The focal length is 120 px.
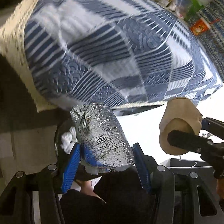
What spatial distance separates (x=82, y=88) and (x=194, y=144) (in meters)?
0.207

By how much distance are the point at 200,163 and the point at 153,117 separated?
28.24 inches

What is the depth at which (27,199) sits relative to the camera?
1.59 inches

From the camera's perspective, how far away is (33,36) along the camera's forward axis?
8.4 centimetres

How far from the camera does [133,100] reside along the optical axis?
43.8 centimetres

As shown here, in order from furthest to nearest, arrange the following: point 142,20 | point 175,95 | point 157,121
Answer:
point 157,121
point 175,95
point 142,20

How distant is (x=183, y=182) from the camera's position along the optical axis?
60 millimetres

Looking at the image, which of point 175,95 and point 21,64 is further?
point 175,95

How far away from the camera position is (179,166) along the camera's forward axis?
103.9 centimetres

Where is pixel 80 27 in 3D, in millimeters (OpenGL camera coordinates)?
(-34, 94, -102)

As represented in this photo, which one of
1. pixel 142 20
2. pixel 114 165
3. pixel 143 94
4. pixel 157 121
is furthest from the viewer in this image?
pixel 157 121

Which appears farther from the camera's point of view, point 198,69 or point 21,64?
point 198,69

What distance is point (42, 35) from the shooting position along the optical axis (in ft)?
0.288

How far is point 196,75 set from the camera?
0.856 ft

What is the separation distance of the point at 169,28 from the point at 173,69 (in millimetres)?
131

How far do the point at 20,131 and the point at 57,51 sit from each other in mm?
877

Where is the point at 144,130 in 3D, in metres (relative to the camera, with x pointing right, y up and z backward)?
(0.342, -0.194, -1.178)

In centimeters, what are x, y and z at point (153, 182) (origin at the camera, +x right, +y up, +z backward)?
(2.8, -4.6, -6.4)

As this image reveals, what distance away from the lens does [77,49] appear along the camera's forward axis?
0.133 metres

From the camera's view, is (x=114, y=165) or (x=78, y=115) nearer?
(x=114, y=165)

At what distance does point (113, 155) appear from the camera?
0.097 m

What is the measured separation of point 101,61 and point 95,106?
3.56 inches
